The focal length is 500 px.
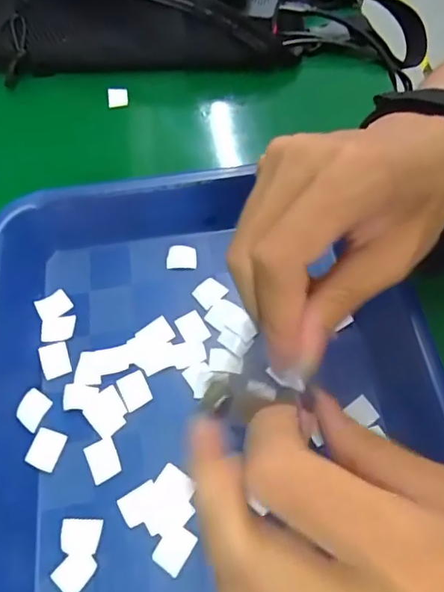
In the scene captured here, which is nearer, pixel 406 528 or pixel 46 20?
pixel 406 528

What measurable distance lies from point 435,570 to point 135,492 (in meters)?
0.187

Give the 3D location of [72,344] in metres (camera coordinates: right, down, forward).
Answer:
(-0.091, 0.028, 0.313)

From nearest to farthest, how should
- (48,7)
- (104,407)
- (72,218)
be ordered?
(104,407) → (72,218) → (48,7)

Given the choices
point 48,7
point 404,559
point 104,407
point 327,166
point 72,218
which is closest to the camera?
point 404,559

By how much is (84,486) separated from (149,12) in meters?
0.339

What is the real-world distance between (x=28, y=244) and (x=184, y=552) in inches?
8.00

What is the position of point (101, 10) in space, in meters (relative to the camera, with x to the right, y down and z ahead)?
(-0.096, -0.228, 0.377)

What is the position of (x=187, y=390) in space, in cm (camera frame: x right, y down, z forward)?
(-1.9, 5.3, 29.6)

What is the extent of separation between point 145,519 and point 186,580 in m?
0.034

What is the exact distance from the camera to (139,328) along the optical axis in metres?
0.315

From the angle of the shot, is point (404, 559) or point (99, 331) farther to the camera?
point (99, 331)

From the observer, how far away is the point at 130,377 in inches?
11.91

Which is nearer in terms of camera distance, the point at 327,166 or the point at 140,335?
the point at 327,166

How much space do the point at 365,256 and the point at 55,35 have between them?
1.122 feet

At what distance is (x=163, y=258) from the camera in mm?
336

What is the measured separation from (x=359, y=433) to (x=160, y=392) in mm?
143

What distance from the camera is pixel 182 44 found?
1.285ft

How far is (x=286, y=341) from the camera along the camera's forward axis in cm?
17.8

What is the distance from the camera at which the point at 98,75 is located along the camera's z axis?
1.370 ft

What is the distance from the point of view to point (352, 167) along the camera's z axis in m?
0.164

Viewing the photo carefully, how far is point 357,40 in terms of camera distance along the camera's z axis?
0.412m

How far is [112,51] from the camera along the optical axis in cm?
39.7
